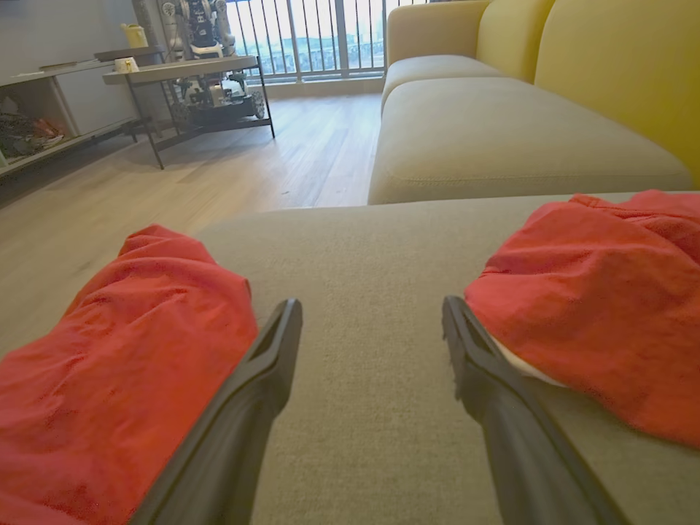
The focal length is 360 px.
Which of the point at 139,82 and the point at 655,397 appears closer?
the point at 655,397

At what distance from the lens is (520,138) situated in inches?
26.31

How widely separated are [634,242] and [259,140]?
2.124m

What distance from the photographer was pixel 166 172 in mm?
1749

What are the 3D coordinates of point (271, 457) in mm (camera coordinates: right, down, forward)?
(-41, 101, 190)

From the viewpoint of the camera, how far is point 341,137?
195.9 cm

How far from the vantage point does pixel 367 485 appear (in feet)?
0.574

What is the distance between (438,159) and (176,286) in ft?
1.717

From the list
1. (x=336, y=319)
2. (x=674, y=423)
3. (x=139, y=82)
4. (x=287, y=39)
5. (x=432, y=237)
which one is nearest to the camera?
(x=674, y=423)

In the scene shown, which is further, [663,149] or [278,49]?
[278,49]

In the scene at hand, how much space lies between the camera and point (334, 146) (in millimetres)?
1836

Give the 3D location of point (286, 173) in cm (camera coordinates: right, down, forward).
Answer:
(-28.3, -39.8, 158.9)

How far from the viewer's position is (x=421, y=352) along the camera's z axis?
0.232 metres

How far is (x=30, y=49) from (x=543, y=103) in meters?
2.488

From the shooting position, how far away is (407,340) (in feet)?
0.793

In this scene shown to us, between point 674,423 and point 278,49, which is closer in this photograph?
point 674,423

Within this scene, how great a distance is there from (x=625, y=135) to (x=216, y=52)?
2.339m

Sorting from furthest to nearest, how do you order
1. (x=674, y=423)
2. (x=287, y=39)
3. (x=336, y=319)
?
(x=287, y=39), (x=336, y=319), (x=674, y=423)

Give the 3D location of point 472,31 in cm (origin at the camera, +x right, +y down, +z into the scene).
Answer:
(72.8, -137.5, 202.4)

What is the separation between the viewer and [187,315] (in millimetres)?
230

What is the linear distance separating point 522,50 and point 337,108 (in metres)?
1.533

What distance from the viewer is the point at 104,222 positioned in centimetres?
134.6

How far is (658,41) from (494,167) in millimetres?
441
